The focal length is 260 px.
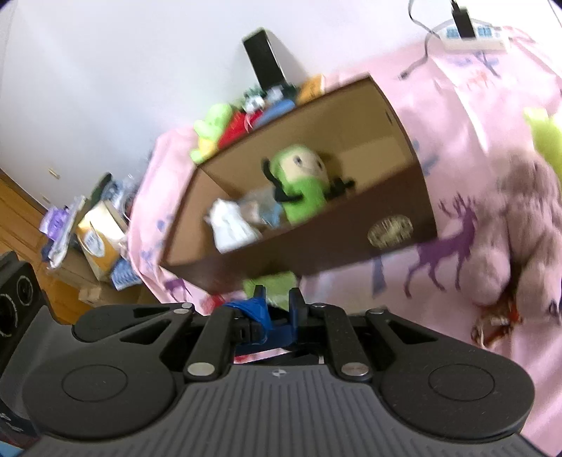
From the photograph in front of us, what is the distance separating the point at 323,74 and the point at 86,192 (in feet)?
4.932

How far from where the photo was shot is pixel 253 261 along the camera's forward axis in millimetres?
261

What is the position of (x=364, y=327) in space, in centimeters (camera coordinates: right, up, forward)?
(2.9, -3.4, 8.2)

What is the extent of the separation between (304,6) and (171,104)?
535 millimetres

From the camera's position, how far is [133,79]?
0.676 m

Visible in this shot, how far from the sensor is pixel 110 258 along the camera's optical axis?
0.762m

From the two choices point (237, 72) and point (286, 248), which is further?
point (237, 72)

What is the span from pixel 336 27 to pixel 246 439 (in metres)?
0.709

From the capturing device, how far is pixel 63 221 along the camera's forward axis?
907 mm

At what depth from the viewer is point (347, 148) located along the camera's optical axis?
0.389m

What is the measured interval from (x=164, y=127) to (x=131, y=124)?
16.1 centimetres

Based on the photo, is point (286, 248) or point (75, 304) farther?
point (75, 304)

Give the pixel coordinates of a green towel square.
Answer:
[270,281]

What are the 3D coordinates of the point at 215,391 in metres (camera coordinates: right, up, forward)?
(-0.014, -0.036, 0.048)

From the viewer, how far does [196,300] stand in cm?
40.6

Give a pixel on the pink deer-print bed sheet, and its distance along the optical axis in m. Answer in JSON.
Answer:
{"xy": [456, 123], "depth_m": 0.290}

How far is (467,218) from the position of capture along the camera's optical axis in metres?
0.223

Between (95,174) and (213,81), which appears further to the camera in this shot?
(95,174)

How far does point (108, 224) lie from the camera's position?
742 mm
